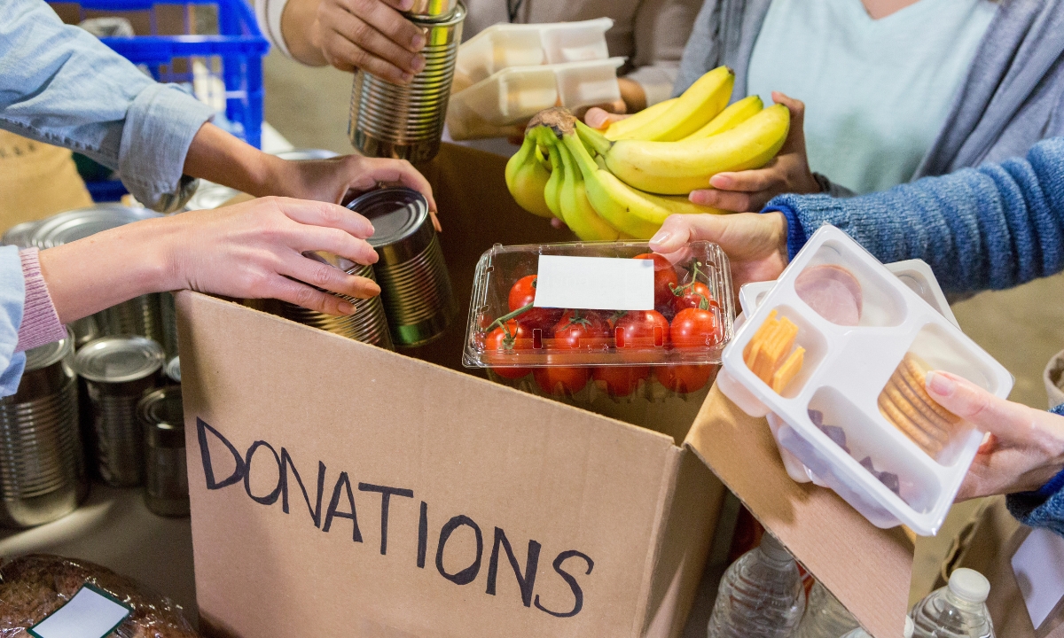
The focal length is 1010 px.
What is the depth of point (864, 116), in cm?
93.3
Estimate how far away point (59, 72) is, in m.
0.746
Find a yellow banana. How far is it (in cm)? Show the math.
Location: (696, 155)
Opposite edges: (613, 172), (786, 134)
Size in the image = sqrt((786 - 613)^2 + (172 - 134)^2) = 177 px
True size: about 13.5 cm
Depth = focal length * true size / size in the image = 1010 * 13.5 / 177 = 77.0 cm
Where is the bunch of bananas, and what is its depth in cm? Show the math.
Location: (643, 159)
Opposite edges: (512, 195), (789, 118)
Size in the image = sqrt((789 - 512)^2 + (195 - 118)^2) = 288 px
True size: about 22.2 cm
Depth = focal length * true size / size in the image = 1010 * 22.2 / 288 = 77.9 cm
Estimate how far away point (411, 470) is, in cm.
62.3
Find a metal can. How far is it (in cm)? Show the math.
Location: (409, 265)
Opposite edges: (387, 188), (427, 341)
Size in the image = sqrt((427 - 387)^2 + (341 - 188)^2) = 158 px
True size: about 11.9 cm
Depth = focal length * true size / size in the image = 1010 * 11.9 / 158 = 76.1 cm
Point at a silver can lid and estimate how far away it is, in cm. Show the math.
Location: (85, 223)
Opposite edges: (30, 237), (158, 213)
Size in the image = sqrt((158 - 30)^2 + (237 - 213)^2) = 130 px
True size: about 11.0 cm
Depth = focal length * true size / size in the image = 1010 * 11.0 / 130 = 85.5 cm
